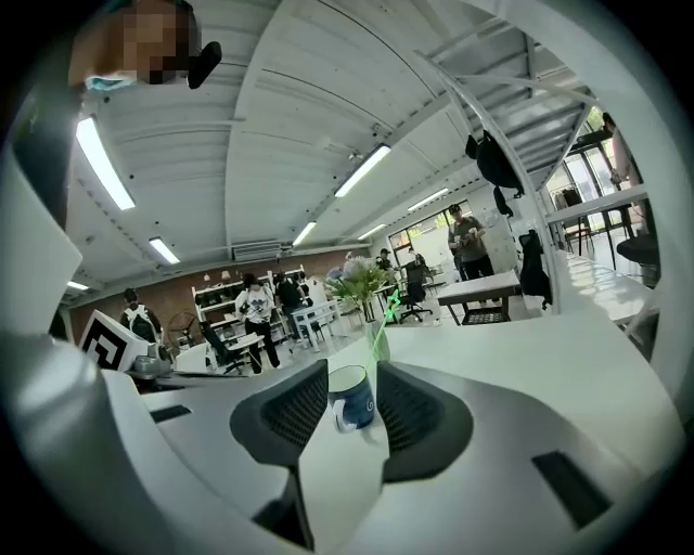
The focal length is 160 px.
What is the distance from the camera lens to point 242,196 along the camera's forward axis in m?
3.313

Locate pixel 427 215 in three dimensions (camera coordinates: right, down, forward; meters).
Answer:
(3.105, -2.470, 5.658)

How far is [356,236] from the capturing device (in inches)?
258.42

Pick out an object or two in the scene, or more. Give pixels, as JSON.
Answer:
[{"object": "star stick", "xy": [382, 331]}]

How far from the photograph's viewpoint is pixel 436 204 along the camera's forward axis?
5472mm

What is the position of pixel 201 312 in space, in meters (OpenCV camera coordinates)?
(-5.156, 1.173, 4.638)

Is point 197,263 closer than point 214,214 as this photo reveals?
No

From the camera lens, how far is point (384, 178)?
4.338 m

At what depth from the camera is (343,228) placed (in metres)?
6.826

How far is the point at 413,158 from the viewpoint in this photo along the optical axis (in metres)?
3.659

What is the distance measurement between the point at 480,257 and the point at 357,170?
2979mm

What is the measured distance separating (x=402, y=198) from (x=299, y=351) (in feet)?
20.097

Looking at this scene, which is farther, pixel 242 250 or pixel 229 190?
pixel 242 250

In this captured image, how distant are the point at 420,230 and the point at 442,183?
1.870 meters

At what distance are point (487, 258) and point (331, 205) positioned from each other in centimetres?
426.1

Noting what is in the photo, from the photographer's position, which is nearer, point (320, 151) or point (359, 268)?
point (359, 268)

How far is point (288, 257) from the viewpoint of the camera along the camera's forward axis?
22.079 ft

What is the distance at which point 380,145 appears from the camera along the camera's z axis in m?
2.565
